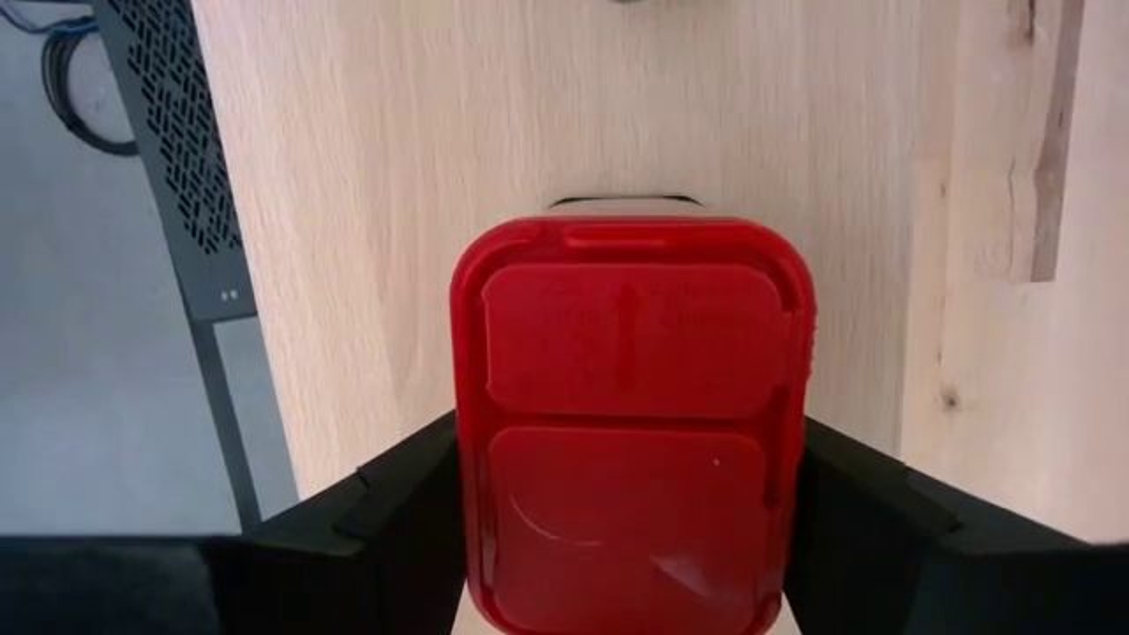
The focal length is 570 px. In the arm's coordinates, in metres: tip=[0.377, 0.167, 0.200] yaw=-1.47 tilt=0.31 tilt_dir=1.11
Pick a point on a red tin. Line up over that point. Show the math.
Red tin: pixel (634, 424)
Spot straight below the gripper: (621, 422)
Error right in the picture ≈ 0.007 m
Error up in the picture ≈ 0.011 m
Picture right, in the arm's axes = (cos(yaw), sin(yaw)) = (cos(-1.47), sin(-1.47)) = (0.101, -0.995)
Picture up, in the arm's axes = (-sin(yaw), cos(yaw)) = (0.995, 0.101)
Move = error right × picture right + error up × picture up = 0.007 × (0.101, -0.995) + 0.011 × (0.995, 0.101) = (0.012, -0.006) m
Target = tip + move = (0.377, 0.167) + (0.012, -0.006) = (0.389, 0.161) m
Distance to move = √(0.012² + (-0.006)²) = 0.013 m
Lined up to begin with (within 0.02 m)? 0.013 < 0.02, so yes
